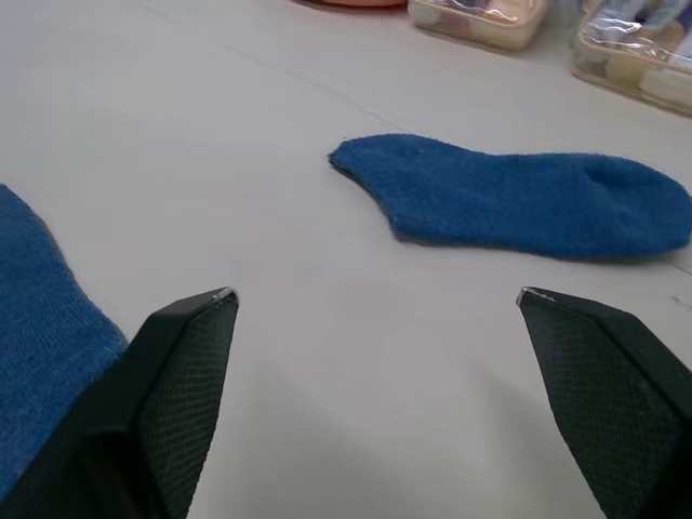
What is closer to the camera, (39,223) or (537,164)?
(39,223)

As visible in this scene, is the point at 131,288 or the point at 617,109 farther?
the point at 617,109

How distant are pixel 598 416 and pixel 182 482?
70 millimetres

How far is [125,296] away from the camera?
0.159m

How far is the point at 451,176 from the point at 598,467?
16.5 cm

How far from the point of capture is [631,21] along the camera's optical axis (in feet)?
1.079

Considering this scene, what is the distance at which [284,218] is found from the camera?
0.196 meters

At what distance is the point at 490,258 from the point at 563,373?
10.8cm

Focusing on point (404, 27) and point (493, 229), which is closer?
point (493, 229)

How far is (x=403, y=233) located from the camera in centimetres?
19.3

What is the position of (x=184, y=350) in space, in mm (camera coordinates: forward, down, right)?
(70, 15, -26)

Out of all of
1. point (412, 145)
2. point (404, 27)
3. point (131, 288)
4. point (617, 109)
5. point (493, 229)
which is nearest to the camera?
point (131, 288)

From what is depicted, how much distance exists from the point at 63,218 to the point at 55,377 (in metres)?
0.089

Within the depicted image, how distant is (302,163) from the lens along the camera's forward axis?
0.748ft

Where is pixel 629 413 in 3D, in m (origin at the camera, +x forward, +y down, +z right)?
(0.064, 0.023, 0.044)

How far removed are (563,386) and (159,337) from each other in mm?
76

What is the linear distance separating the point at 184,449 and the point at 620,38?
41.2cm

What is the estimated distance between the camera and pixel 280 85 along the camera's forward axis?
11.57 inches

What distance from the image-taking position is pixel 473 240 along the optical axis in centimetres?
19.2

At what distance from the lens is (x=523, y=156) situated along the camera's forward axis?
0.228m

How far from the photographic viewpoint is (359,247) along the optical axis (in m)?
0.186

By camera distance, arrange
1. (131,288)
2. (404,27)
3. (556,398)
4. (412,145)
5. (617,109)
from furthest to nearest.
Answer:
1. (404,27)
2. (617,109)
3. (412,145)
4. (131,288)
5. (556,398)

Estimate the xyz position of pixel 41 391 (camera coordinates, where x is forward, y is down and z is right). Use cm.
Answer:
(12.5, 3.9, -9.0)
